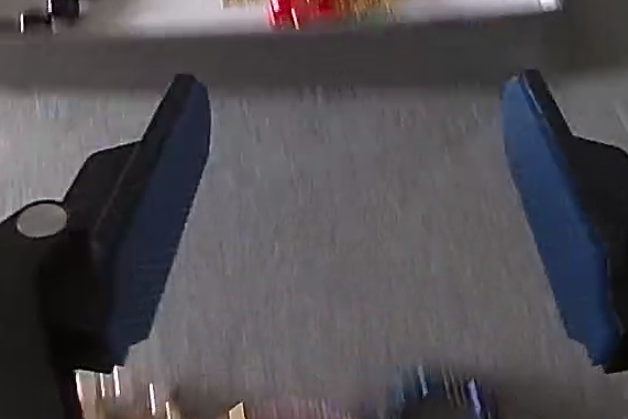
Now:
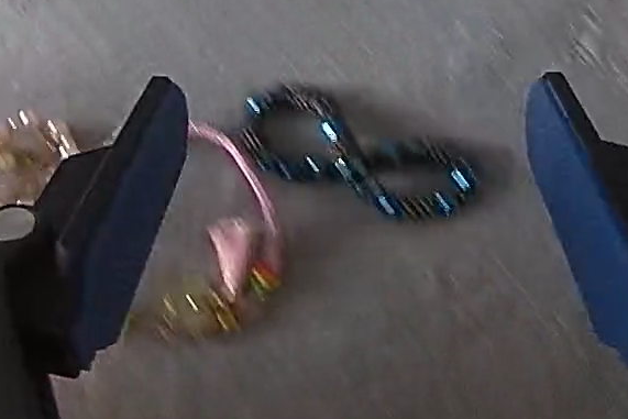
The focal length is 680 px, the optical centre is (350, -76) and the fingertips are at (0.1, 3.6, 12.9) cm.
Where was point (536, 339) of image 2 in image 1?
out of view
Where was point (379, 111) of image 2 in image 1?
[544, 407]
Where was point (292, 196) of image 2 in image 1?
out of view
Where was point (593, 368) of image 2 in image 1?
out of view
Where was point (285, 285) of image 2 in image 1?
out of view
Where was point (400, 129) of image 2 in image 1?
out of view
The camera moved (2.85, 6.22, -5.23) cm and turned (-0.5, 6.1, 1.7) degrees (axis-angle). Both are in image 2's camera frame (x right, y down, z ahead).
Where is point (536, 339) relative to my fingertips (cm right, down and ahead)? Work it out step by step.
In image 1: out of view, so can't triangulate
Estimated depth ~ 12.9 cm
Right of the camera ~ 4.2 cm
Down from the camera ~ 9.4 cm
From the fingertips = (right, down, depth) - fingertips = (4.2, 9.4, 12.9) - (0.1, 3.6, 12.9) = (4.1, 5.8, 0.0) cm
Between the fingers? no
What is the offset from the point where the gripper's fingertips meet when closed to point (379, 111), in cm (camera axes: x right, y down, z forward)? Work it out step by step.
In image 1: (544, 407)
Lens distortion: too large to triangulate
Estimated depth ~ 18.8 cm
Right of the camera = (x - centre x) * depth / focal length = (379 - 350) * 18.8 / 680 = 0.8 cm
Down from the camera = (y - centre y) * depth / focal length = (111 - (-76)) * 18.8 / 680 = 5.2 cm
From the fingertips = (right, down, depth) - fingertips = (0.8, 5.2, 18.8) - (0.1, 3.6, 12.9) = (0.7, 1.6, 5.9) cm
Between the fingers? no
